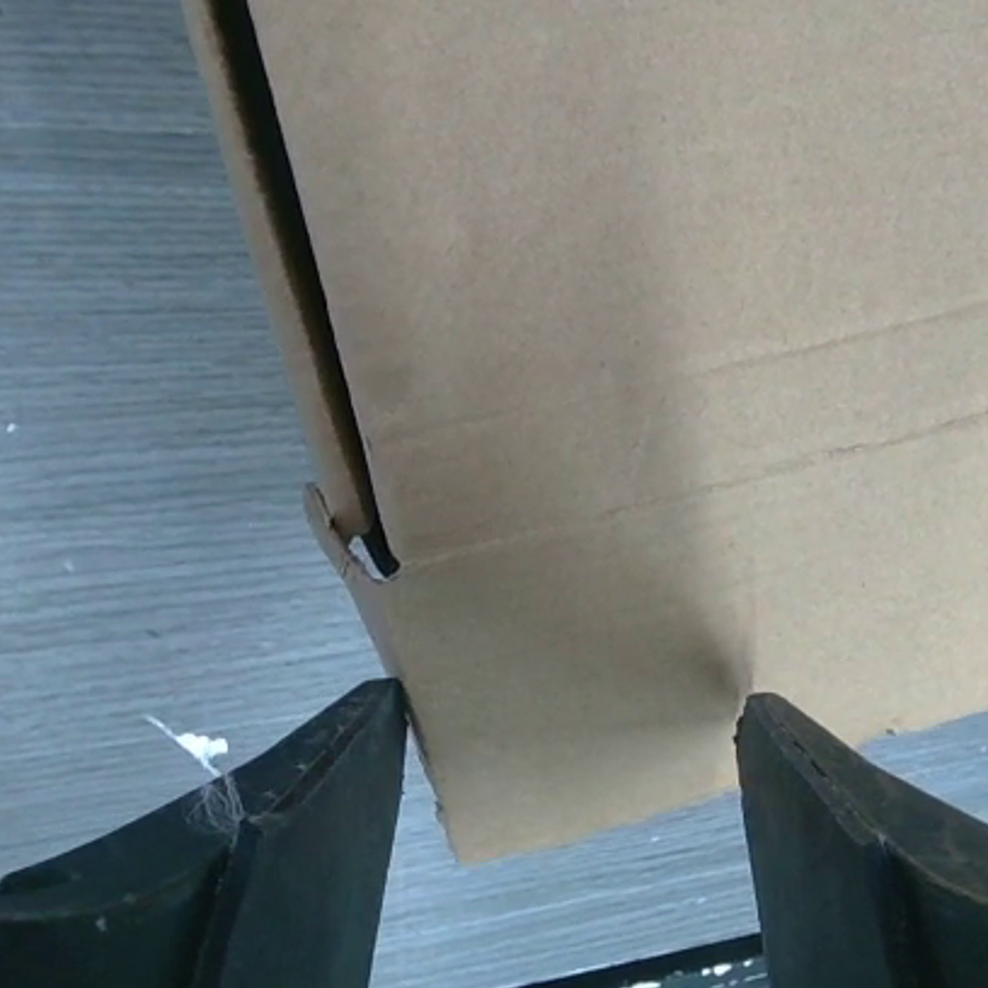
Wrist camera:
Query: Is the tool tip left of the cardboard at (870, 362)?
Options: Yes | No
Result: Yes
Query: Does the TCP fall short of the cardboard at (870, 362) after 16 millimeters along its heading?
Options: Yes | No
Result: Yes
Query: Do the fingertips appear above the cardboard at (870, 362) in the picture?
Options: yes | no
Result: no
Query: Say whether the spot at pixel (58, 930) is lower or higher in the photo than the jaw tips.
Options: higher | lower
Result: lower
